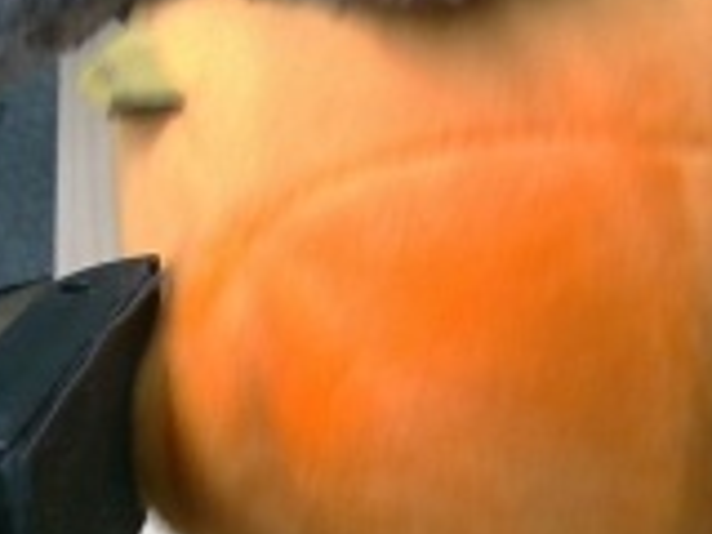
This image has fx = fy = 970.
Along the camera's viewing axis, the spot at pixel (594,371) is eight centimetres out.
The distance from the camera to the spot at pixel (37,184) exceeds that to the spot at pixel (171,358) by one hundred thirteen centimetres.
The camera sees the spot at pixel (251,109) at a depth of eleven centimetres.
